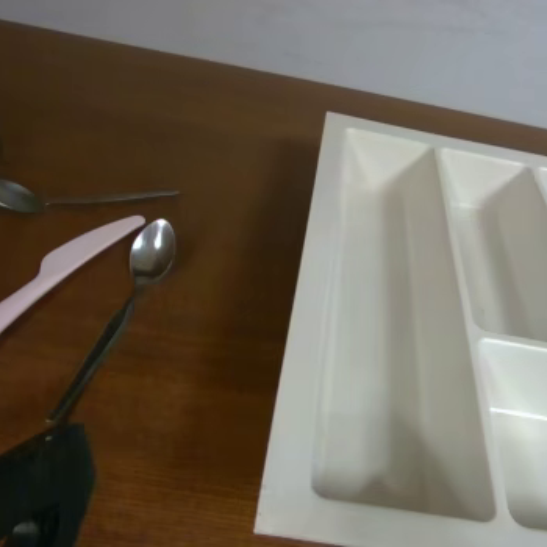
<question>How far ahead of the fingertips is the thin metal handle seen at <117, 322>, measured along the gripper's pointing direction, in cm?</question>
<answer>roughly 16.9cm</answer>
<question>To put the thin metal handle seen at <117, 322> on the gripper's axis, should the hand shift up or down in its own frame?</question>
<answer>down</answer>
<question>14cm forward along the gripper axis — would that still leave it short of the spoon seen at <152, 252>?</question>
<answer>yes</answer>
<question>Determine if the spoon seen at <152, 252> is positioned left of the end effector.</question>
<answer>yes</answer>
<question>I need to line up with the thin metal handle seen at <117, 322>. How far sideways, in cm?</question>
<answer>left: 12.2cm</answer>
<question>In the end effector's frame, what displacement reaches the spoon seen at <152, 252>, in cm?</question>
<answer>left: 11.1cm; down: 5.5cm; forward: 20.9cm</answer>
